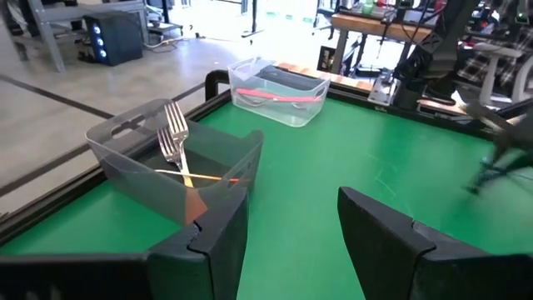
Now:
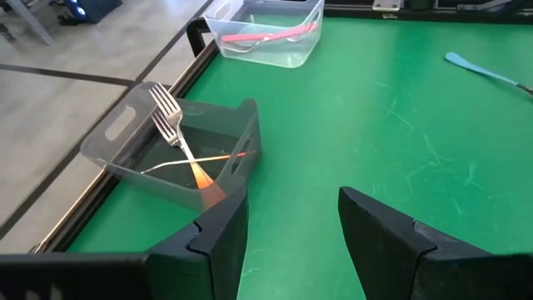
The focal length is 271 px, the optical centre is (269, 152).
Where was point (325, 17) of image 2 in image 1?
[327, 96]
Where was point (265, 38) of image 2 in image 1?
[274, 99]
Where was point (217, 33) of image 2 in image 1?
[234, 85]
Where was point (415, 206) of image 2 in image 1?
hidden
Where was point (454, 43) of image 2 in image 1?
[431, 140]
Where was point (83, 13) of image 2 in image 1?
[104, 55]
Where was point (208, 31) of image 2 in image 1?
[226, 81]
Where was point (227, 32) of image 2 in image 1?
[243, 86]
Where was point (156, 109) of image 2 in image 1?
[163, 125]
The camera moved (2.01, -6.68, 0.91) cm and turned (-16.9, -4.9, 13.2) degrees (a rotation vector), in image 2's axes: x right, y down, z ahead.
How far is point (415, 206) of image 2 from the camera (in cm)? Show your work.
Match in image 1: hidden, so can't triangulate
Estimated depth ≈ 30.6 cm
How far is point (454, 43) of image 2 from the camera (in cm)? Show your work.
Match in image 1: (431, 140)
Lens distortion: small
Without the rotation = (431, 140) rotated by (16.9, 4.9, -13.2) degrees = (462, 7)
Parallax in y = 7 − 43 = -36 px
Pixels from centre = 7 − 152 = -145 px
Depth = (focal length × move down − pixels from centre × move ahead) ÷ parallax = (271 × (-6.68) − (-145) × 0.91) ÷ (-36) = (-1810.28 − (-131.95)) ÷ (-36) = -1678.33 ÷ (-36) = 46.6 cm
